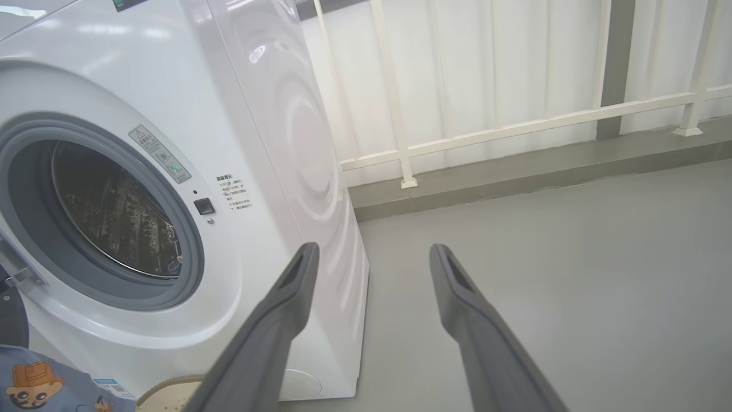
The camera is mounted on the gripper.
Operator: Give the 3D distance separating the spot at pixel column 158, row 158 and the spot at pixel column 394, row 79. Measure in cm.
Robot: 95.2 cm
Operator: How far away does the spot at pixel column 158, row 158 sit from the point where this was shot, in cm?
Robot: 35.1 cm
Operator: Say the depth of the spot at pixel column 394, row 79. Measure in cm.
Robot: 108.2 cm
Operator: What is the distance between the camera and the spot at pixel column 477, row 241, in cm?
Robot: 92.7 cm
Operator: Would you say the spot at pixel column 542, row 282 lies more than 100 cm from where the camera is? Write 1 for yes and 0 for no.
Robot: 0
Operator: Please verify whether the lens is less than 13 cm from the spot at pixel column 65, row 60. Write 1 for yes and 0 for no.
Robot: 0
